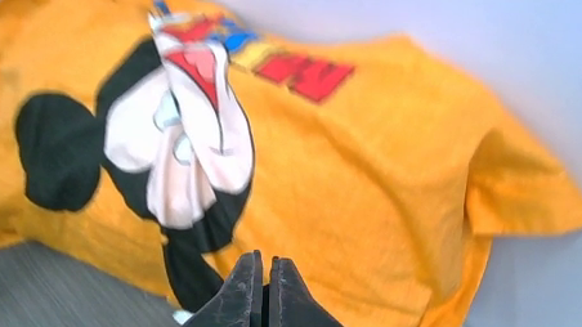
Operator: How far forward, along the gripper's axis, is the orange cloth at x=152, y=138 from the tips of the jaws? (in centimeters) Answer in a sentence.
Robot: The approach depth from the fingertips to the orange cloth is about 31.6 cm.
Operator: How much do the fingers need to go left or right to get in line with the orange cloth? (in centimeters) Answer in a sentence.
Robot: Lining my fingers up with the orange cloth takes a sideways move of 13.2 cm to the left.
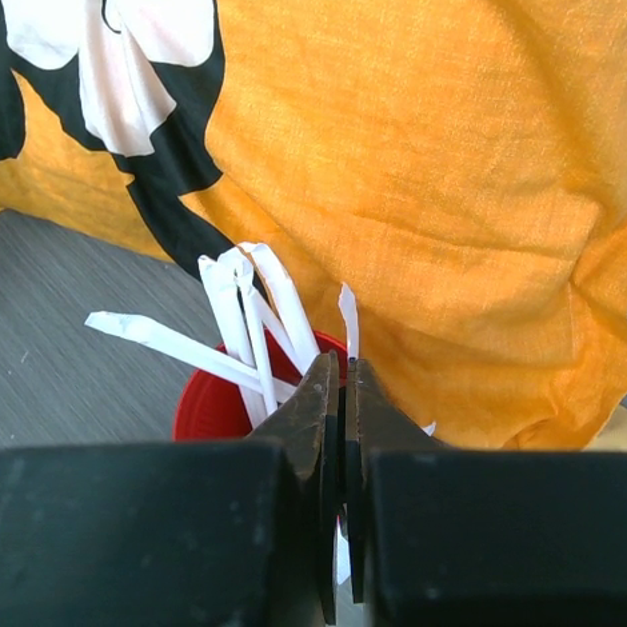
Operator: How far forward, along the gripper's axis, is the orange cloth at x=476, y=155 from the tips of the jaws? (in centimeters) Answer in a sentence.
Robot: The approach depth from the fingertips to the orange cloth is about 11.3 cm.
Operator: How much do the fingers need to go left or right to get in line with the orange cloth? (in centimeters) Answer in a sentence.
Robot: Lining my fingers up with the orange cloth takes a sideways move of 5.5 cm to the right.
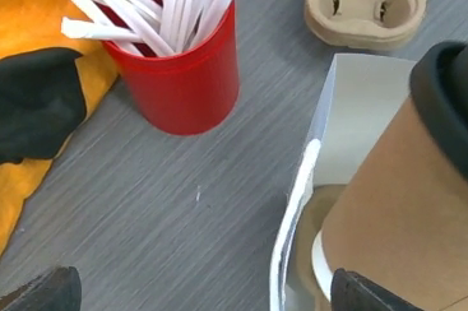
Operator: How far forward, along the gripper's axis, is the red cup from the tips of the jaws? (in centimeters) Answer in a sentence.
Robot: The approach depth from the fingertips to the red cup is about 25.7 cm.
Operator: How much do the fingers need to go left or right to get in line with the red cup? (in centimeters) Answer in a sentence.
Robot: Lining my fingers up with the red cup takes a sideways move of 1.8 cm to the left.
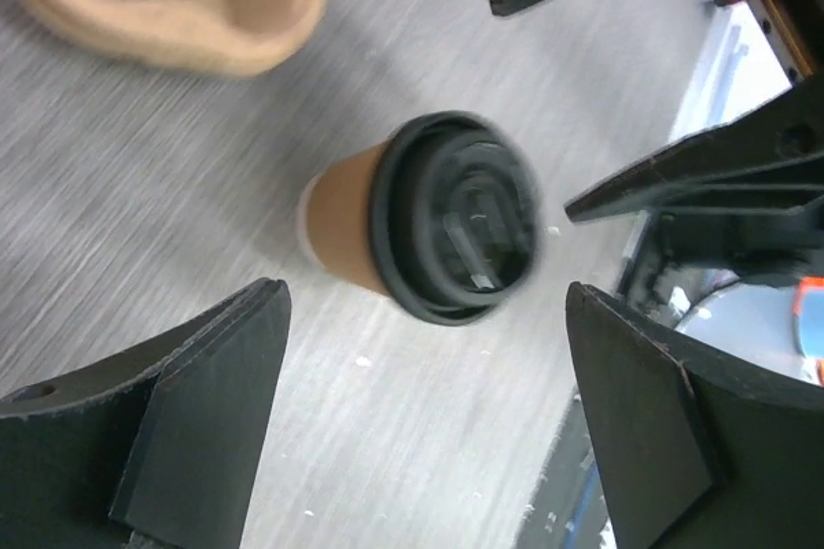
Operator: How far forward, along the gripper's axis, is the coffee cup from the tips of the jaws? (in centimeters) Answer in a sentence.
Robot: The approach depth from the fingertips to the coffee cup is about 4.4 cm.
